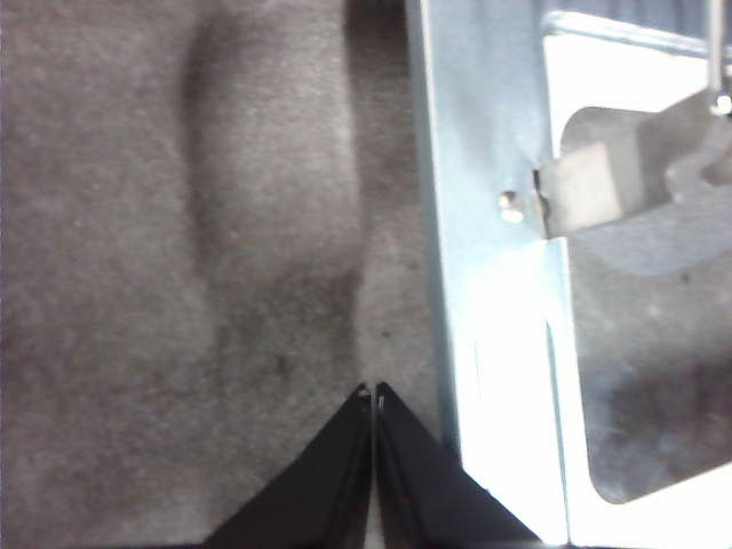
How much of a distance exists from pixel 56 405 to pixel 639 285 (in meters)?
0.166

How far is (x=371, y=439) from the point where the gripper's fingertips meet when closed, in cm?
1.6

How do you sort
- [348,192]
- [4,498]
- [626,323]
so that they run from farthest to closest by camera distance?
[626,323]
[348,192]
[4,498]

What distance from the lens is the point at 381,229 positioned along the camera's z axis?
0.136 meters

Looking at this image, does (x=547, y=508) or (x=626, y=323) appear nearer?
(x=547, y=508)

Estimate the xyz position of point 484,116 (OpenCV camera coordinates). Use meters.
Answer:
(0.024, -0.034, 0.112)

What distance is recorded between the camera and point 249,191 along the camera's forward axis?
0.122 meters

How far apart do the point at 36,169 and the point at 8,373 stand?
0.132 feet

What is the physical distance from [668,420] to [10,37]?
0.202m

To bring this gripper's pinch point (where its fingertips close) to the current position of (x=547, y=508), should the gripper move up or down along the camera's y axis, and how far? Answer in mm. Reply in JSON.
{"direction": "down", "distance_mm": 18}

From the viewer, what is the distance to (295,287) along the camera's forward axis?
125 millimetres

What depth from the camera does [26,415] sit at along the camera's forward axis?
101 mm

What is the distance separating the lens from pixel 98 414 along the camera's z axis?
0.350 feet

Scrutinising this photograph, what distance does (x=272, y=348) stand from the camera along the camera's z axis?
123 millimetres

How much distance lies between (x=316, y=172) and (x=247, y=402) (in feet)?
0.188

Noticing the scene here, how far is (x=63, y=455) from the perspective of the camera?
10.4 centimetres

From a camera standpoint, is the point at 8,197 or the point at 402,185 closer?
the point at 8,197

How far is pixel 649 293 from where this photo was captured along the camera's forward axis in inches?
6.77

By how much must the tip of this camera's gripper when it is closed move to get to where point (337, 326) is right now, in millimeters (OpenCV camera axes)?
(-10, -17, 6)

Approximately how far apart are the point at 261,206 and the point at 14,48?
0.057 m

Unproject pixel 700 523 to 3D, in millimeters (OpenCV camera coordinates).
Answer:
(87, 67, 139)

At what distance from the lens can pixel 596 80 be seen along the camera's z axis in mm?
148

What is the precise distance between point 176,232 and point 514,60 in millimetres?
85

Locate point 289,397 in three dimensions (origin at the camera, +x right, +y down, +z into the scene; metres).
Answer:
(-0.020, 0.029, 0.124)

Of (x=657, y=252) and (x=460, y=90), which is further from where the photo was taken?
(x=657, y=252)

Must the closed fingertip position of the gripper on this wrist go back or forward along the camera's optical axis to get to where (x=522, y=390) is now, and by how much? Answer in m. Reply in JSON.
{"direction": "back", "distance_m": 0.017}

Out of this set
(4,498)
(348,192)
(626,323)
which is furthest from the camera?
(626,323)
